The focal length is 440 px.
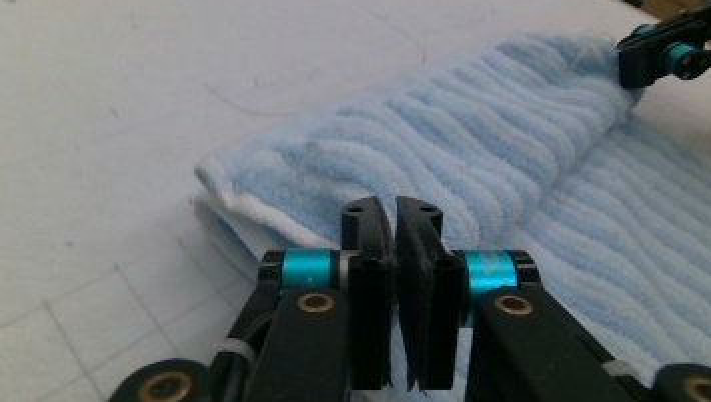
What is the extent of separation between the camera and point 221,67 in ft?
0.70

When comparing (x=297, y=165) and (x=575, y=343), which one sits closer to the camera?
(x=575, y=343)

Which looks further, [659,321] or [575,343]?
[659,321]

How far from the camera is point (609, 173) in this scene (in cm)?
23.0

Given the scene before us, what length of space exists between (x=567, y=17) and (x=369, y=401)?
0.41 meters

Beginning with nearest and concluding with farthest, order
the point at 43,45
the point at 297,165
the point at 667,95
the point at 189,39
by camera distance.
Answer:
the point at 297,165 → the point at 43,45 → the point at 189,39 → the point at 667,95

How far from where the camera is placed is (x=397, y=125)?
7.24 inches

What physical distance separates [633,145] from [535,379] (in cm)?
25.5

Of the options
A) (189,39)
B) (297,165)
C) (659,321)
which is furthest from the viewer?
(189,39)

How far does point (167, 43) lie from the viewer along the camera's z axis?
216 millimetres

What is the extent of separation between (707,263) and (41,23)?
0.33 m

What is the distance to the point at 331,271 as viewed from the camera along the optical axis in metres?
0.08

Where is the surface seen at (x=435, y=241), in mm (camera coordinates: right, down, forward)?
(16, 8, 87)

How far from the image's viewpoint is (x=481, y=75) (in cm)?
22.7

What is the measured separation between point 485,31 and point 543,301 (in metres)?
0.30

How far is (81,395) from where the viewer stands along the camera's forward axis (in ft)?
0.34

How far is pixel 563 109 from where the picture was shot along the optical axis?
22.5cm

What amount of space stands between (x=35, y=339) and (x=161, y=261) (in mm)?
37

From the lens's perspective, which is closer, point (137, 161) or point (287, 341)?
point (287, 341)

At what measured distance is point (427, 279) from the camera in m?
0.08

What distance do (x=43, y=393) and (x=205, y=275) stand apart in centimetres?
4.9

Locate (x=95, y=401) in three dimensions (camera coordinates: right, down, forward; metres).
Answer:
(-0.064, 0.049, 0.102)

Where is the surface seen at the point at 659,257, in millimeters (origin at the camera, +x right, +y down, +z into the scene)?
(135, 25, 195)
